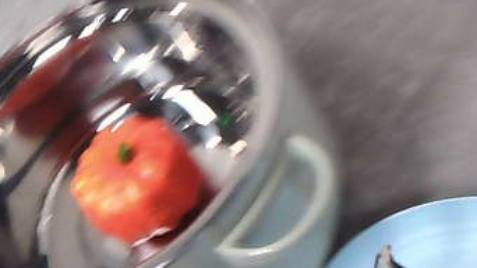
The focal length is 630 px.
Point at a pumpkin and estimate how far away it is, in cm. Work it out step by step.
Location: (135, 177)
Endpoints: (90, 224), (185, 141)
Apparent size = √((185 - 90)² + (224 - 141)²) = 126 px
Physical size ≈ 7.7 cm
Distance from the camera = focal length × physical size / apparent size = 630 × 7.7 / 126 = 38.5 cm
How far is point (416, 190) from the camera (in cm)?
40.6
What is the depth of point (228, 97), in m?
0.45
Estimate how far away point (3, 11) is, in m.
0.76
